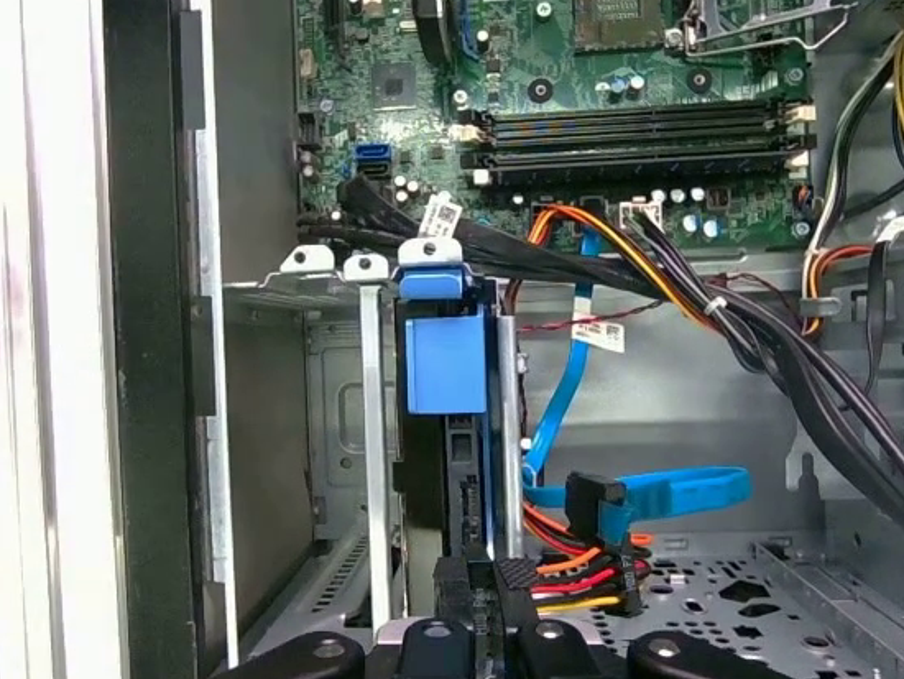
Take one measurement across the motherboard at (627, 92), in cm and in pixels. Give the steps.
True size ≈ 24.4 cm
Endpoints: (298, 92), (809, 92)
Size in pixels = 809 − 298 = 511 px
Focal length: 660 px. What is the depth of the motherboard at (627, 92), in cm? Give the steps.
Distance = focal length × true size / size in pixels = 660 × 24.4 / 511 = 31.5 cm
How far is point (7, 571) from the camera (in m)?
0.358
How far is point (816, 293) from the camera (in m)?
0.284
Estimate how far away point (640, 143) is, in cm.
30.6
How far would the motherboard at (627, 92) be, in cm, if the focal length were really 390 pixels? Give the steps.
Distance = focal length × true size / size in pixels = 390 × 24.4 / 511 = 18.6 cm
